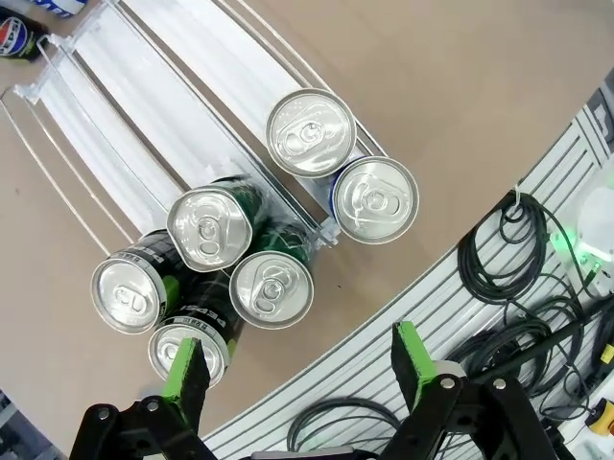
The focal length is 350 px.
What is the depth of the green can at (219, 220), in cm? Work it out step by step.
Actual size: about 4.9 cm
Opposite edges: (205, 185), (236, 263)
Size in pixels = sqrt((236 - 205)^2 + (263 - 185)^2) = 84 px
Depth = focal length * actual size / size in pixels = 350 * 4.9 / 84 = 20.4 cm
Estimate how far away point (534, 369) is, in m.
0.530
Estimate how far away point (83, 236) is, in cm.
34.4
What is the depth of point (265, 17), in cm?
30.1
